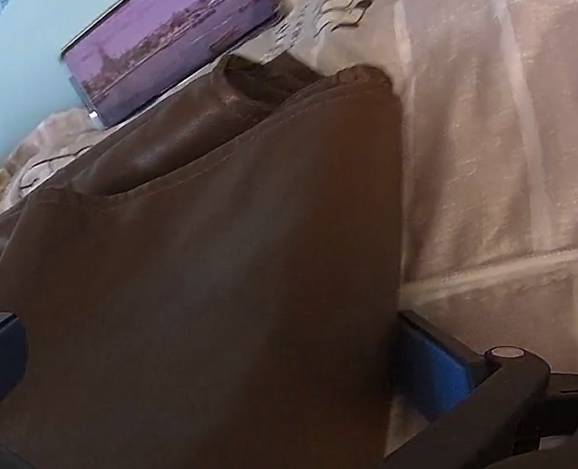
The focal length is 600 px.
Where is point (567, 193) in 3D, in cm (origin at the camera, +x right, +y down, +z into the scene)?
(7.5, -0.9, 14.9)

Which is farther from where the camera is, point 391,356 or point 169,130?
point 169,130

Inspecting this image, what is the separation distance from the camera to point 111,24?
385 millimetres

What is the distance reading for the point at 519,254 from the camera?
0.485ft

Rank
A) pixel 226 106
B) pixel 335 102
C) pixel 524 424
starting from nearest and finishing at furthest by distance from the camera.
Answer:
1. pixel 524 424
2. pixel 335 102
3. pixel 226 106

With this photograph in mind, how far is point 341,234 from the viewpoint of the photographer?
0.461 ft

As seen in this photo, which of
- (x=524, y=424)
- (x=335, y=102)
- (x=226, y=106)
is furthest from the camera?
(x=226, y=106)

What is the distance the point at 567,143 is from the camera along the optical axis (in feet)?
0.515

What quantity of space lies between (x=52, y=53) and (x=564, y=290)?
0.393 metres

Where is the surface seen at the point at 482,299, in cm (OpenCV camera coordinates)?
(4.9, 1.7, 14.7)

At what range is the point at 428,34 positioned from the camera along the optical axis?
22.0 centimetres

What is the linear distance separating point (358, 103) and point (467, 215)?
0.147 ft

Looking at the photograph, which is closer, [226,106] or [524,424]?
[524,424]

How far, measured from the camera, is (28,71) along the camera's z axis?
1.361ft

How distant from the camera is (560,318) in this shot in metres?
0.130

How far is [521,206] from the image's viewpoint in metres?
0.156

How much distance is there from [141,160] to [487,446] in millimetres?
181

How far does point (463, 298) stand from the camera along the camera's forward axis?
0.493 ft

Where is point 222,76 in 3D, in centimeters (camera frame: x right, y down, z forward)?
(-2.4, -5.9, 21.7)

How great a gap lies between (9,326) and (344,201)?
83 millimetres

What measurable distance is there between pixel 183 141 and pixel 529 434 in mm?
166
